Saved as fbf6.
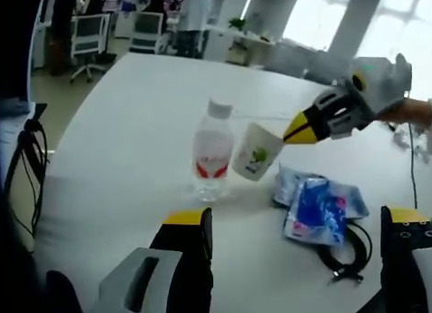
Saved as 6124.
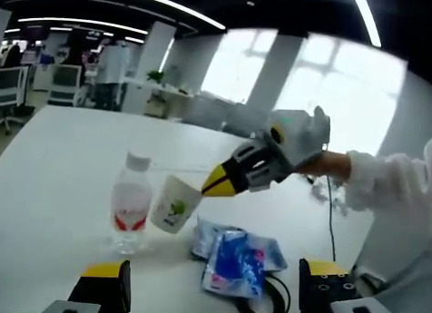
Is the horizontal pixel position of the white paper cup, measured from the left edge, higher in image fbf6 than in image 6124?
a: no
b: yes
b
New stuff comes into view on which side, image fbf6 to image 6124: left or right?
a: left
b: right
b
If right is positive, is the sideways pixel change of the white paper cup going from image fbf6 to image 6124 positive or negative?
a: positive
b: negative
b
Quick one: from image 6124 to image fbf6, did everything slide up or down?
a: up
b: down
a
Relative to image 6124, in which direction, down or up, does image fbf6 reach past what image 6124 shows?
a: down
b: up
a
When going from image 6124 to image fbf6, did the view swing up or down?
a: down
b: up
a
